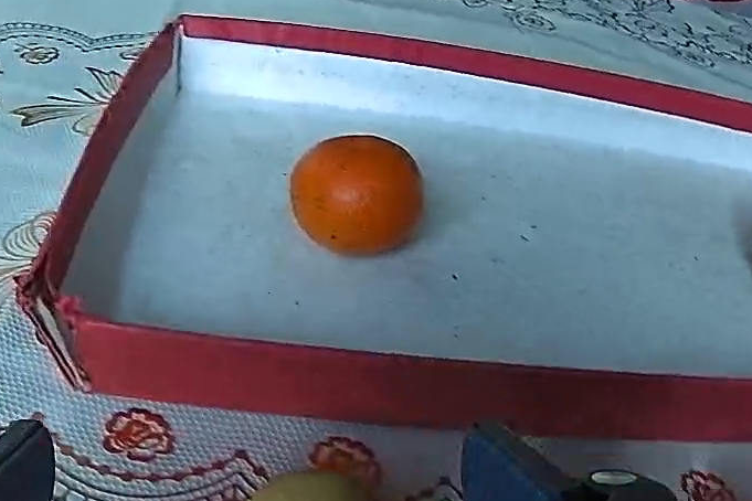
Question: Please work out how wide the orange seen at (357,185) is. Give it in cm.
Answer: 4.2cm

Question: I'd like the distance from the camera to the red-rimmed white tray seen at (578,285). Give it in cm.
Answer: 27.6cm

